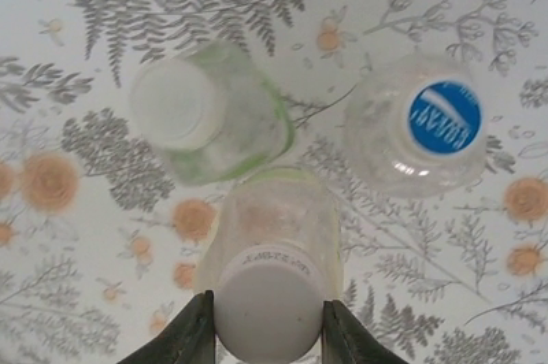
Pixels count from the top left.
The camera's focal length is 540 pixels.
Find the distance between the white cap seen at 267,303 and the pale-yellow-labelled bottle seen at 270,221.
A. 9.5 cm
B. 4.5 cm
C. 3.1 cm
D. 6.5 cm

B

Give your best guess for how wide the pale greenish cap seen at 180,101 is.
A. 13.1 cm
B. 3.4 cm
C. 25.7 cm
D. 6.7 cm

B

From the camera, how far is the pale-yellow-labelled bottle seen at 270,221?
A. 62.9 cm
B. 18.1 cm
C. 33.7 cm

B

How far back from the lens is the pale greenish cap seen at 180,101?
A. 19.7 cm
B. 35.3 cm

A

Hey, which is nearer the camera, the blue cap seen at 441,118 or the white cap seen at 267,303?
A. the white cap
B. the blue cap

A

